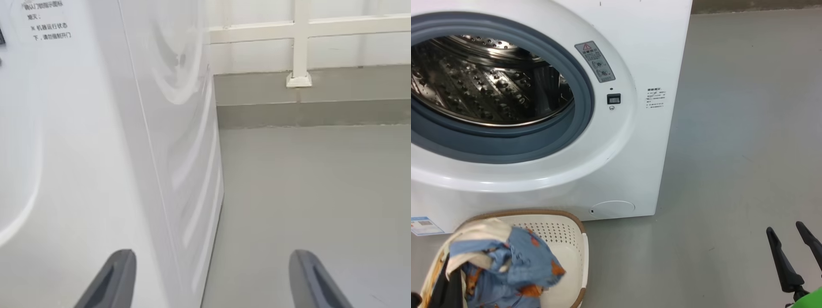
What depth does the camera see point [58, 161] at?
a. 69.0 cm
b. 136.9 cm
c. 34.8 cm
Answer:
c
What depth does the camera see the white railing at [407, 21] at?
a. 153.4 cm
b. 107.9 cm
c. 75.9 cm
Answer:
b
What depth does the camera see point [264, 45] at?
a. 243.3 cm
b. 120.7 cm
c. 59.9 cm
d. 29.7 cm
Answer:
b
